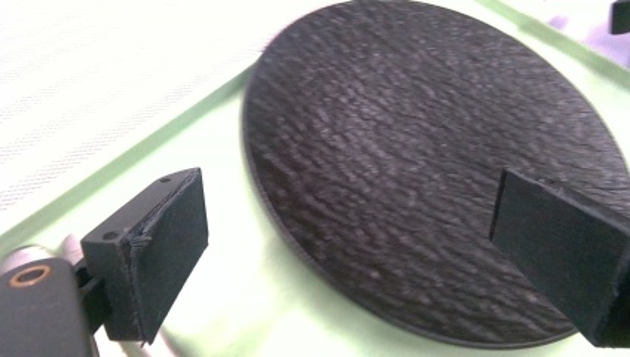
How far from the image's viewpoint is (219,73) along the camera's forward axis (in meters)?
0.197

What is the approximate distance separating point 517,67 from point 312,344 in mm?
206

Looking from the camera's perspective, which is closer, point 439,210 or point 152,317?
point 152,317

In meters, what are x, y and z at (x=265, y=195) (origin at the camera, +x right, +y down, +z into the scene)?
(-0.022, 0.007, 0.144)

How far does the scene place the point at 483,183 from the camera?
0.171 m

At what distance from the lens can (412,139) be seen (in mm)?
178

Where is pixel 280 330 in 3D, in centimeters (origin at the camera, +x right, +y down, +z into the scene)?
(-1.4, 6.2, 13.2)

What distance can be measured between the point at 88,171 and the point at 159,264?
98mm

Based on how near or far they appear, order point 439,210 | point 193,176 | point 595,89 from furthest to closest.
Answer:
point 595,89 > point 439,210 > point 193,176

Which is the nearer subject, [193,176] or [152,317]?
[152,317]

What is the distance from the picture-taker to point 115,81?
18.3 cm

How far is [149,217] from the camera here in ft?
0.231

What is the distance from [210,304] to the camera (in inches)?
5.23

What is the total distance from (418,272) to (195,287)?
0.096m

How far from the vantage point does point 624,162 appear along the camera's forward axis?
17.7 cm

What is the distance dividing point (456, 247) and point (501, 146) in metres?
0.074

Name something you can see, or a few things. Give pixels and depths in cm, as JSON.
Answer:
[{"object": "plate", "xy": [416, 171], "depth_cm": 16.8}]

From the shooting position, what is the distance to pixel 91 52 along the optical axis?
0.191 meters
